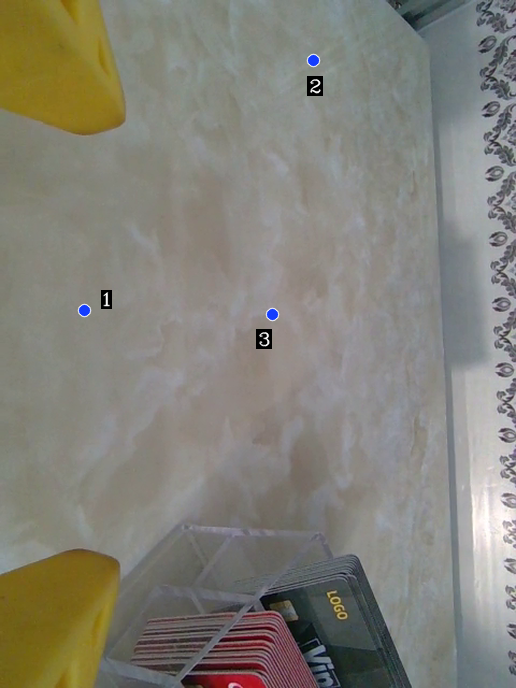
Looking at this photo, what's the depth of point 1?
It's roughly 166mm from the lens.
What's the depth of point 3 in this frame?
That's 238mm.
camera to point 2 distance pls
Estimated at 275mm.
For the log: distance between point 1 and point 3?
I'd say 106mm.
